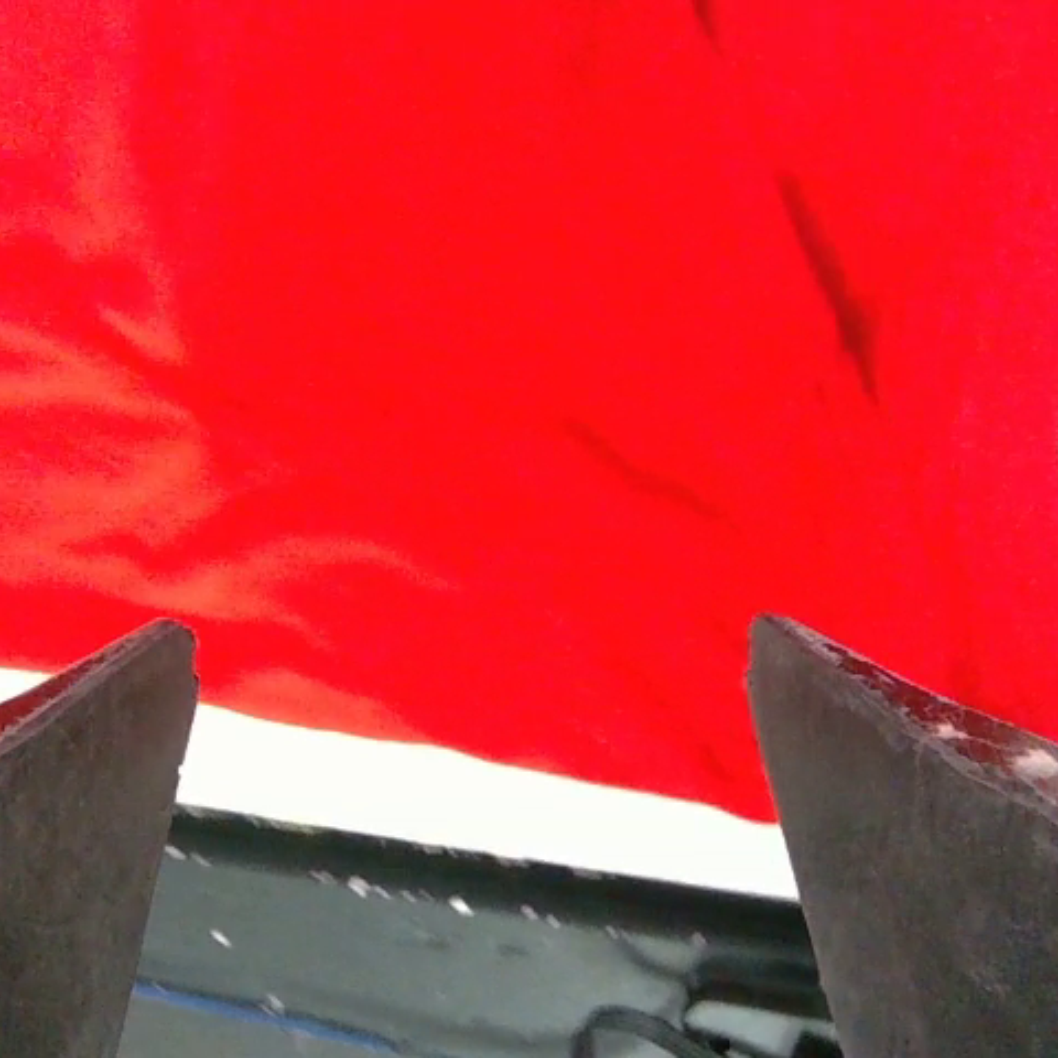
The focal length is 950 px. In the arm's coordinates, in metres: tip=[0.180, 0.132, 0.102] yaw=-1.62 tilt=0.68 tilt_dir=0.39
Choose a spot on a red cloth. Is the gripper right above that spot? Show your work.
Red cloth: at (448, 342)
Where the gripper would land: (583, 515)
Offset right in the picture ≈ -0.032 m
Offset up in the picture ≈ 0.039 m
Picture right, in the arm's axes = (cos(yaw), sin(yaw)) = (cos(-1.62), sin(-1.62)) = (-0.049, -0.999)
Picture up, in the arm's axes = (-sin(yaw), cos(yaw)) = (0.999, -0.049)
Move = offset right × picture right + offset up × picture up = -0.032 × (-0.049, -0.999) + 0.039 × (0.999, -0.049) = (0.041, 0.030) m
Goal = tip + move = (0.180, 0.132) + (0.041, 0.030) = (0.221, 0.162) m
Distance to move = √(0.041² + 0.030²) = 0.051 m
Lined up (within 0.02 m)? 0.051 ≥ 0.02, so no
